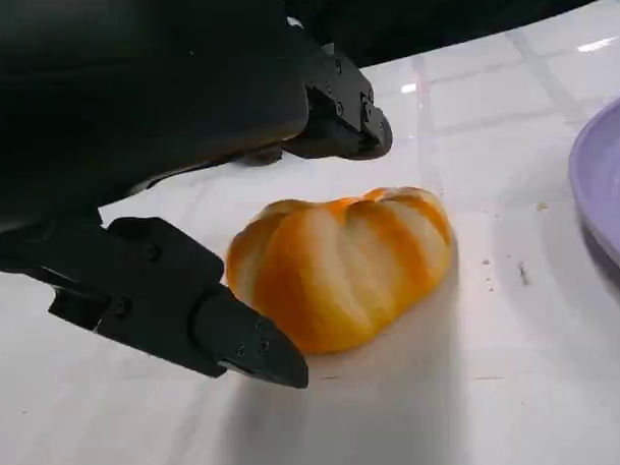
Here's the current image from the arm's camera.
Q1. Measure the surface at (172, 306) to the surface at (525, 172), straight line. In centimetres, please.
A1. 20.7

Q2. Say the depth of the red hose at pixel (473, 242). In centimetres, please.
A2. not in view

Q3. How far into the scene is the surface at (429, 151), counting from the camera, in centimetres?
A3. 26.8

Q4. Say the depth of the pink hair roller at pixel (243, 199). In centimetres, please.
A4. no pink hair roller visible

